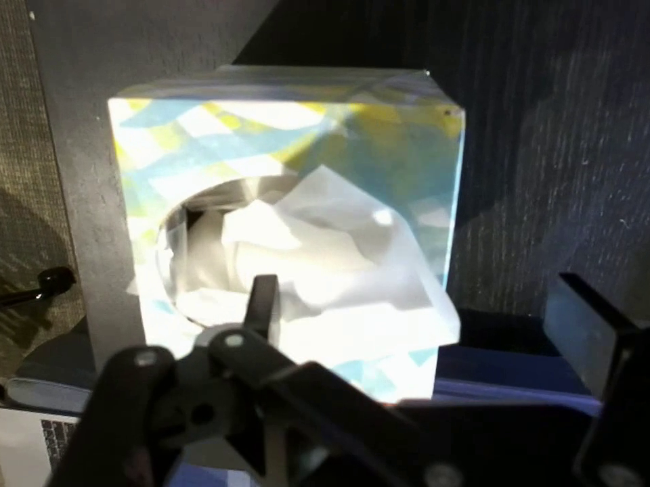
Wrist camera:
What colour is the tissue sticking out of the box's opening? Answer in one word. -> White
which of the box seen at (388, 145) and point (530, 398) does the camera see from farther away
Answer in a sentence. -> Point (530, 398) is more distant.
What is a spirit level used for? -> It is used to check whether a surface is perfectly horizontal or vertical.
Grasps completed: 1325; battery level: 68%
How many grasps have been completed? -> 1325 grasps
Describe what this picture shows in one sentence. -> A patterned tissue box with white tissue coming out of its opening sits on a dark surface, with a black gripper in front of it.
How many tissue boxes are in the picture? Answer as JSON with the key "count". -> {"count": 1}
